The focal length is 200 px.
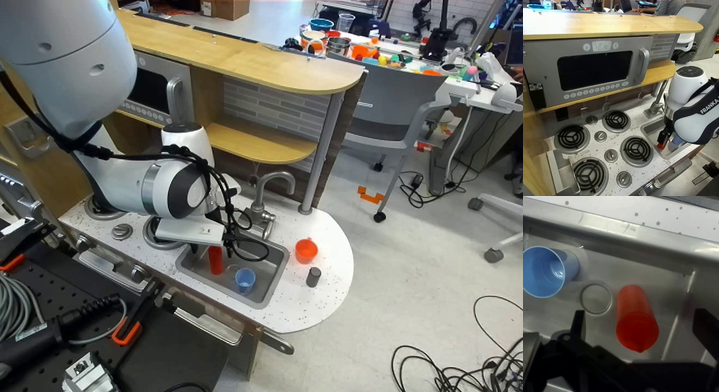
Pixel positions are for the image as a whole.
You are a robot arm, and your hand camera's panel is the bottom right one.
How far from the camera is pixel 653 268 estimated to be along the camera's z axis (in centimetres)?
23.1

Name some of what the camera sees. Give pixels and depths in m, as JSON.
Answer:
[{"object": "red sauce bottle", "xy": [636, 318], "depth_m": 0.149}, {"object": "blue cup", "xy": [546, 272], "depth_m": 0.218}, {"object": "sink", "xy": [609, 224], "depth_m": 0.164}, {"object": "round drain", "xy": [596, 299], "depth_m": 0.245}]

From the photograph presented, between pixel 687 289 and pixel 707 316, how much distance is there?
0.081 metres

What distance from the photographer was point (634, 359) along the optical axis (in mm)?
253

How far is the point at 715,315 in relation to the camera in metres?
0.171

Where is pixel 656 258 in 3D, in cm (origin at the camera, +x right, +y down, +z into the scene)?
(3.9, -4.0, 22.8)

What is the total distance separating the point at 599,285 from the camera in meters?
0.241

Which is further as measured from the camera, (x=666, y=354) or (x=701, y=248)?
(x=666, y=354)

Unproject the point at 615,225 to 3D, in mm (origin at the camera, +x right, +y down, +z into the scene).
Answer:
(-5, -57, 164)

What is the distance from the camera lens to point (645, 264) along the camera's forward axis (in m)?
0.231

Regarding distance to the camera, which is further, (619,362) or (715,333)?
(715,333)

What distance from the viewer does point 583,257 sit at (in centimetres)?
23.5

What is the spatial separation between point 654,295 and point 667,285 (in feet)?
0.058

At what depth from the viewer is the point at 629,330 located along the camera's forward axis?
0.490ft

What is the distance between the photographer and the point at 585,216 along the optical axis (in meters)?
0.164

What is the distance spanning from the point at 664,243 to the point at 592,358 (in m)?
0.113

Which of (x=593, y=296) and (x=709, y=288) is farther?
(x=593, y=296)
